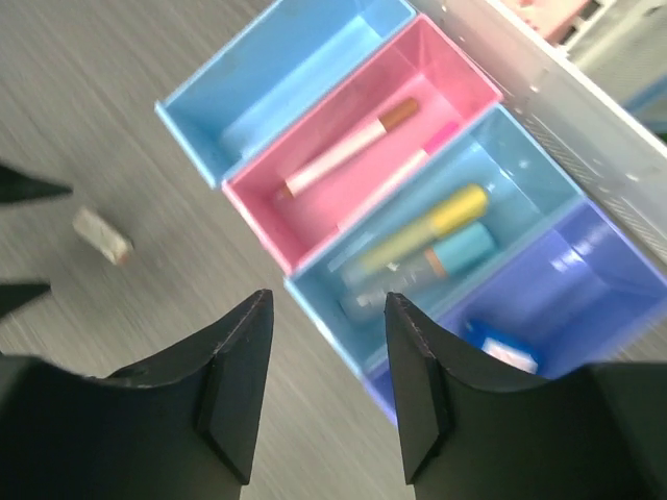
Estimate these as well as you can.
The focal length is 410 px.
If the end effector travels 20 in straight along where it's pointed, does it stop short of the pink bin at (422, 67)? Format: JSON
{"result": false}
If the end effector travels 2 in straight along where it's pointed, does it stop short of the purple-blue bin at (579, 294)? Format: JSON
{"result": true}
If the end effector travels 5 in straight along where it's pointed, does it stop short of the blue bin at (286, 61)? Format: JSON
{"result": true}
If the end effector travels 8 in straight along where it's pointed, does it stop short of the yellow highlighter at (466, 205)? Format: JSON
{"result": false}
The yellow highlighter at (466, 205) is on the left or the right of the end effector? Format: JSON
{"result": "right"}
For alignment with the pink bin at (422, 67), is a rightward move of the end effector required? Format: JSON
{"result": true}
